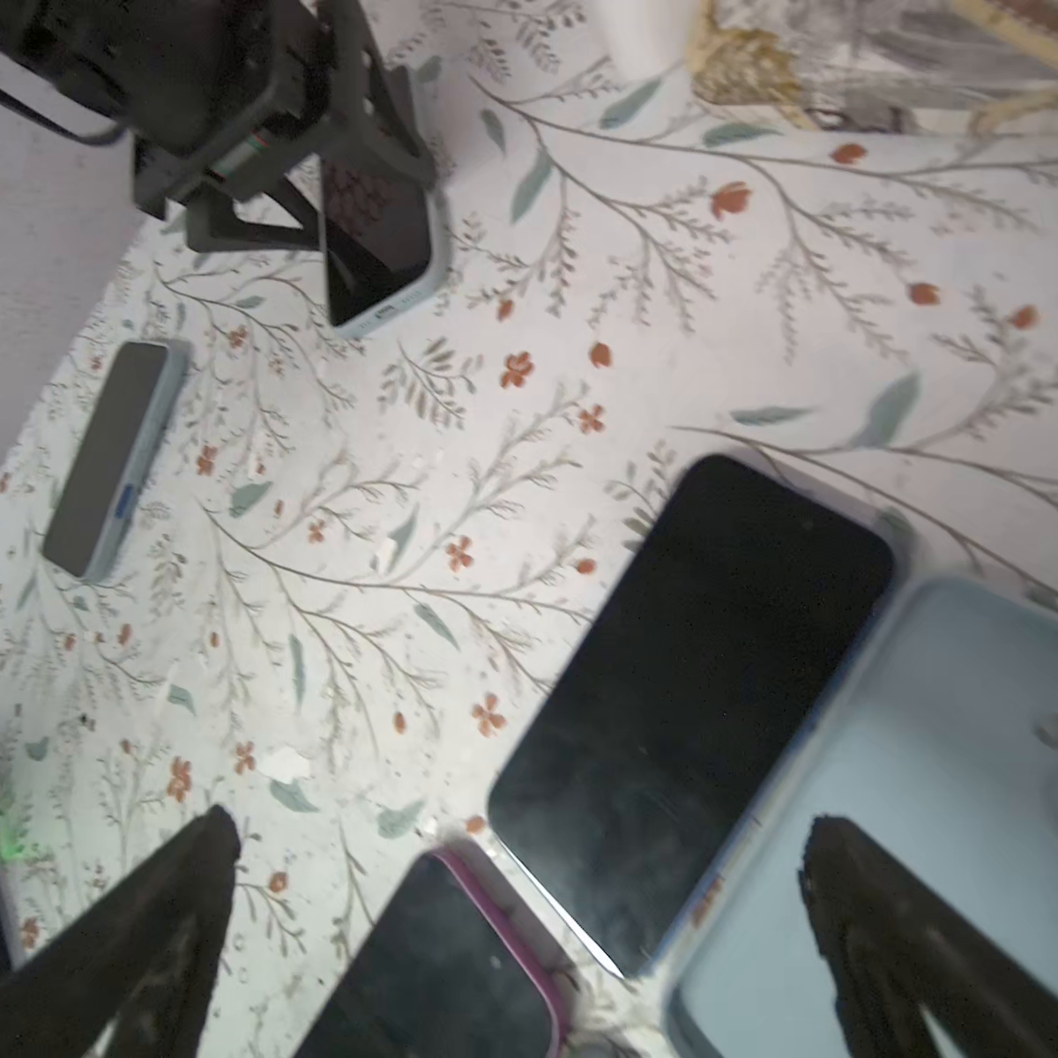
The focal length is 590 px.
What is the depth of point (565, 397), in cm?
24.7
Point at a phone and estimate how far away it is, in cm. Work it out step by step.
Location: (681, 707)
Opposite edges: (556, 908), (809, 499)
Apparent span = sqrt((809 - 556)^2 + (908 - 499)^2) = 481 px
True span ≈ 14.7 cm
Depth = focal length * true span / apparent span = 590 * 14.7 / 481 = 18.0 cm
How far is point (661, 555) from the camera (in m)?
0.203
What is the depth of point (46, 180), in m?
0.474
